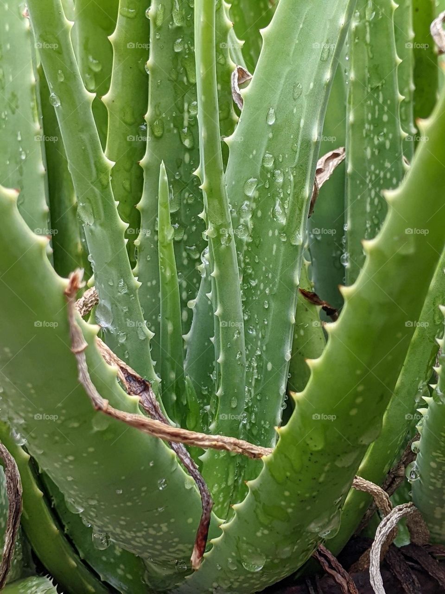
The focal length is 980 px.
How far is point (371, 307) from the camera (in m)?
0.423
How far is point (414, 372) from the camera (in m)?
0.587
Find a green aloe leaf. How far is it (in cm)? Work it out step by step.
Position in the image: (170, 311)
Edge pixels: (161, 163), (175, 422)
Size in the image = √((175 - 161)² + (422 - 163)²) = 259 px
Actual size ≈ 15.0 cm
Depth = focal length × actual size / size in the image = 980 × 15.0 / 259 = 56.8 cm
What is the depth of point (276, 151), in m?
0.571
